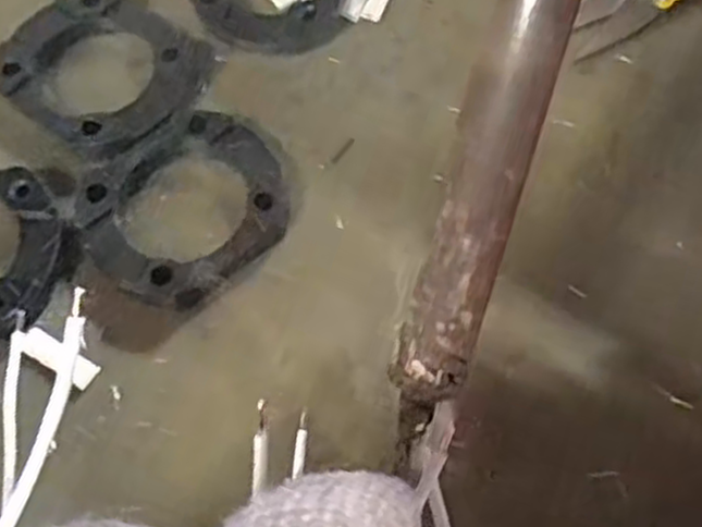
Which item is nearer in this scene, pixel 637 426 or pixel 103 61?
pixel 637 426

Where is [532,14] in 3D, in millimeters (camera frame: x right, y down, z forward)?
(25, -34, 109)

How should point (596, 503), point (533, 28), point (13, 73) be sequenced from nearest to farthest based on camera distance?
point (533, 28)
point (596, 503)
point (13, 73)

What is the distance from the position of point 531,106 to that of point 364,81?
0.157 m

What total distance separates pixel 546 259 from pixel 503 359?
0.111 ft

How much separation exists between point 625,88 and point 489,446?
0.124 m

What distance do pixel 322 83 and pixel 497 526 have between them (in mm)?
143

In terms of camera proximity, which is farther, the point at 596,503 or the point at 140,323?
the point at 140,323

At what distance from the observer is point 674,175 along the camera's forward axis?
0.246 metres

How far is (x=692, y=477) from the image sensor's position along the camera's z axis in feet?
0.688

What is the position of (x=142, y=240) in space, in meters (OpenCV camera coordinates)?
(-0.060, -0.007, 0.247)

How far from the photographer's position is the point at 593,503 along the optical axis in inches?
8.24

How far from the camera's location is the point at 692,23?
26.4 cm

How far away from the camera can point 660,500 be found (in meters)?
0.208

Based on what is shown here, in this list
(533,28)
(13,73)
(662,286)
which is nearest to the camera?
(533,28)

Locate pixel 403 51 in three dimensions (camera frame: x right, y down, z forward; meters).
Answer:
(0.018, -0.070, 0.268)

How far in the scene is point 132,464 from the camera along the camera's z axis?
0.740 feet

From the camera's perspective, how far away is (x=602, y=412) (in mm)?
218

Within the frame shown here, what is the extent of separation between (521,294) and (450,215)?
0.395ft

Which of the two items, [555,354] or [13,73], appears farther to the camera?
[13,73]

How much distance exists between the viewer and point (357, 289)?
0.240m

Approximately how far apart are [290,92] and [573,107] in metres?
0.091

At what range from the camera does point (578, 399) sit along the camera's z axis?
0.220m
